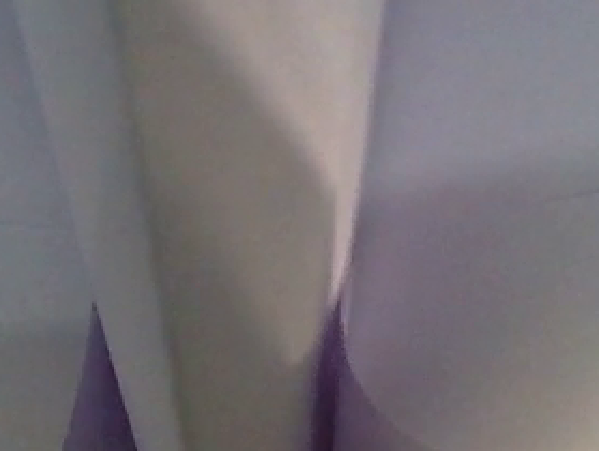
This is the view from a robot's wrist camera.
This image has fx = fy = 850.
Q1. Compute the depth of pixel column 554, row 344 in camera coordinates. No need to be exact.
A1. Around 8 cm

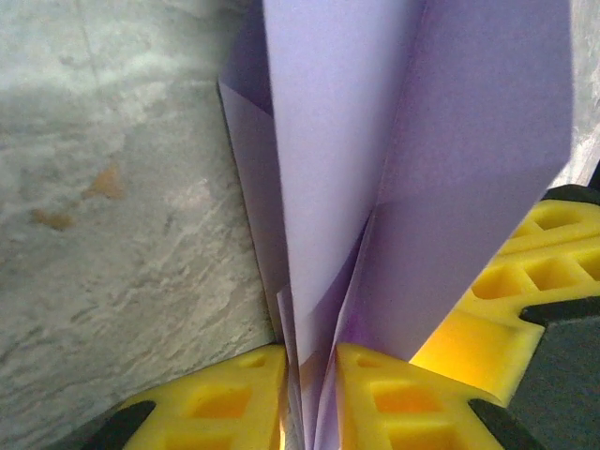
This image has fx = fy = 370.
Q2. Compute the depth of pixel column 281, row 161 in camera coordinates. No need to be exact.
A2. Around 6 cm

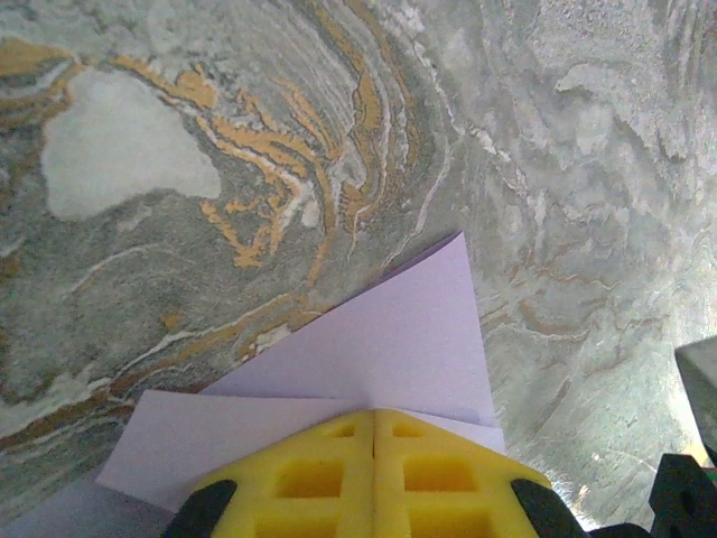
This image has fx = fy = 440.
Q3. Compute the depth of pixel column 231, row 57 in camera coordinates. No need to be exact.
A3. Around 6 cm

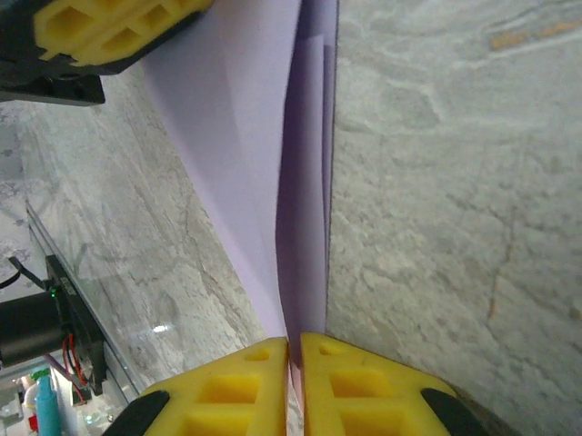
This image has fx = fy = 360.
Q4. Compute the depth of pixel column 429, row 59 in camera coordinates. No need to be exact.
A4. Around 6 cm

